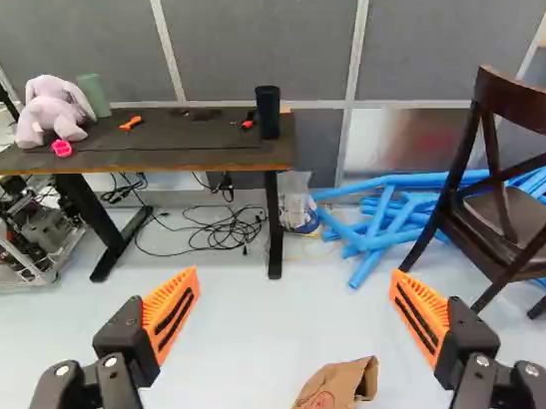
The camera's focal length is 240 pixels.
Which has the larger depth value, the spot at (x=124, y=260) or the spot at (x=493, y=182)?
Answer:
The more distant is the spot at (x=124, y=260).
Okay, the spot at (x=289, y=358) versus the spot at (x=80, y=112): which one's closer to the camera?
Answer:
That would be the spot at (x=289, y=358).
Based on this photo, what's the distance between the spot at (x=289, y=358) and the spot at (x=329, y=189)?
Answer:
They're about 1030mm apart.
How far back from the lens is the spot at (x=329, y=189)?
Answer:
About 1563mm from the camera.
